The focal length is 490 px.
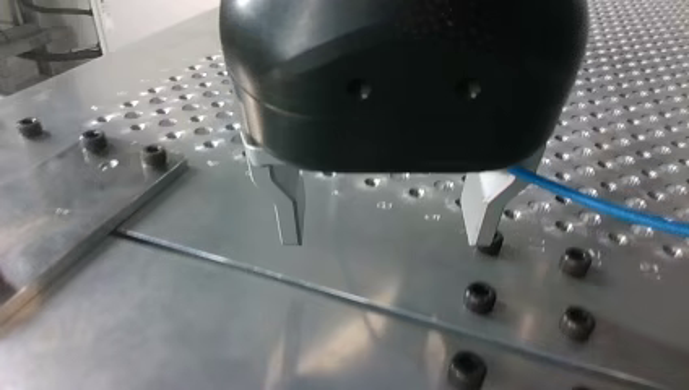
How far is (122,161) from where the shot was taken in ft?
0.681

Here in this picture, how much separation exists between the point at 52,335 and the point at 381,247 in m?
0.106

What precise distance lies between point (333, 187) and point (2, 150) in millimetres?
148

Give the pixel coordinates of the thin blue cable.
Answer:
(605, 205)

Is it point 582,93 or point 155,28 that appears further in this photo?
point 155,28

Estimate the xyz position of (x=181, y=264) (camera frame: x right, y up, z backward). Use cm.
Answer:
(-5.7, -1.8, -16.7)

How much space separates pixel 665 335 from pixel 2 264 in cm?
20.8

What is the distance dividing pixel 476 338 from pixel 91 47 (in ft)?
6.892

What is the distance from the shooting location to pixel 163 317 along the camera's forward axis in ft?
0.485

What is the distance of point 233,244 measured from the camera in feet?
0.579

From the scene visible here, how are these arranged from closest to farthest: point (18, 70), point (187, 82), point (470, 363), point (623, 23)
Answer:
point (470, 363)
point (187, 82)
point (623, 23)
point (18, 70)

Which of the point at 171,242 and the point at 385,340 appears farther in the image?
the point at 171,242

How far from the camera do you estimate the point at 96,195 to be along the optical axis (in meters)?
0.187

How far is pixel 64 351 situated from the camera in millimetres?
135

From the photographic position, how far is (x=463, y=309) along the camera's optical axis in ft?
0.519

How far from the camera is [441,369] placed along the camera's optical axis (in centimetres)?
13.9

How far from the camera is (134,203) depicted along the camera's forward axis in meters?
0.187

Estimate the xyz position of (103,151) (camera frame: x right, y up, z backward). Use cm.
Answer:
(-10.6, 2.5, -21.2)
